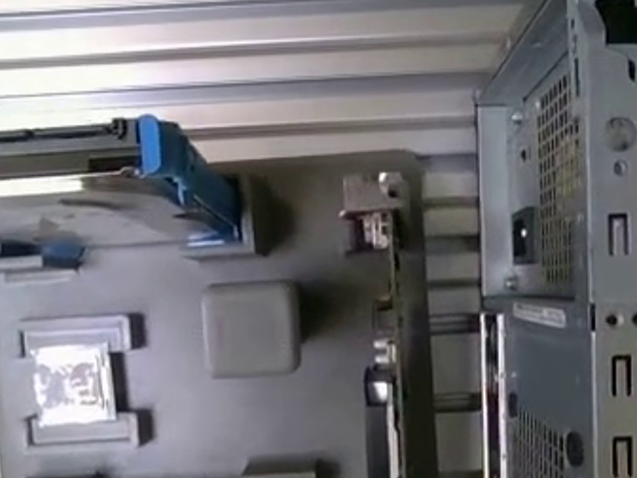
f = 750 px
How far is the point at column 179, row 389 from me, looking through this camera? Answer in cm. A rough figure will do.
36 cm

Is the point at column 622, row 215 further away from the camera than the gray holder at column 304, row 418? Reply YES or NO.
NO

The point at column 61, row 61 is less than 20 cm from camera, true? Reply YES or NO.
NO

